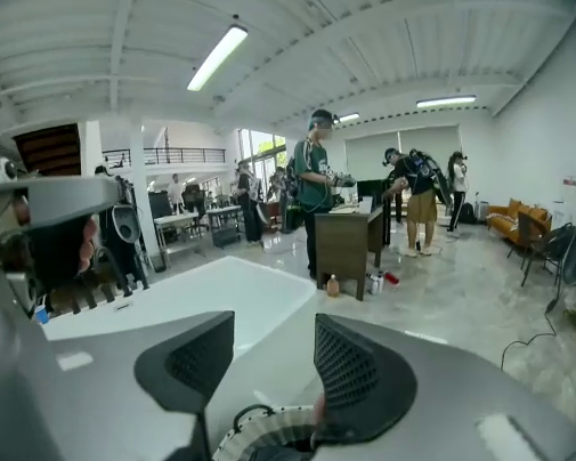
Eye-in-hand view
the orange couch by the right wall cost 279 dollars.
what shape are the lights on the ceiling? long thin rectangles
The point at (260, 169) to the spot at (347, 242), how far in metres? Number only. 4.30
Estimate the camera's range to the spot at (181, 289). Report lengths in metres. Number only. 0.81
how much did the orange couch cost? the orange couch cost 279 dollars.
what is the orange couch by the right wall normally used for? it's normally used for sitting or lounging on.
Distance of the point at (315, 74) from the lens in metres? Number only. 2.17
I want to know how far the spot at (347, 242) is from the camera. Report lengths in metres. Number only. 1.37
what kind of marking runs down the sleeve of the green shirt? stripes
